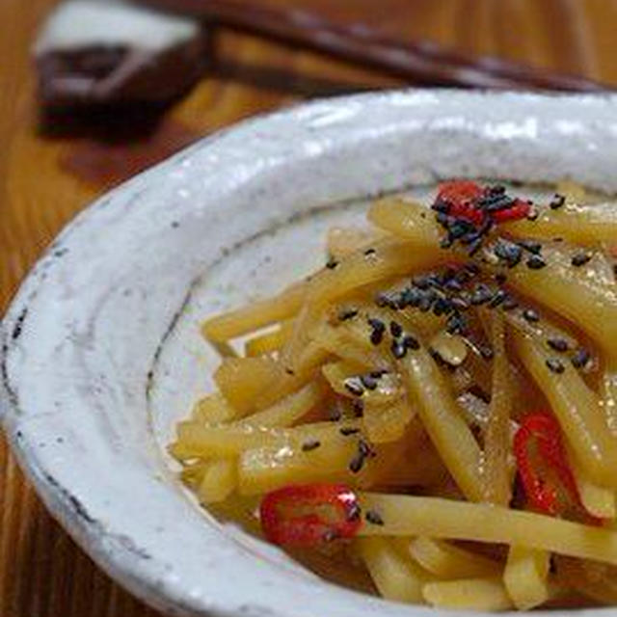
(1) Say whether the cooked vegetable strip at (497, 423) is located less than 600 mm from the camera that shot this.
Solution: Yes
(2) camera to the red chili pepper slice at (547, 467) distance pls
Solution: 260 mm
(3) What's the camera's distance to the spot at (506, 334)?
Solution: 265 mm
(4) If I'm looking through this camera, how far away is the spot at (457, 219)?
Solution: 270 mm
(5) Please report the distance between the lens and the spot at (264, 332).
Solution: 302 mm
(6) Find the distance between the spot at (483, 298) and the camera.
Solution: 266 mm
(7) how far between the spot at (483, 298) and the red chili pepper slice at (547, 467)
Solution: 22 mm
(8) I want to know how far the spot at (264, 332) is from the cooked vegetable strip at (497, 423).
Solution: 53 mm
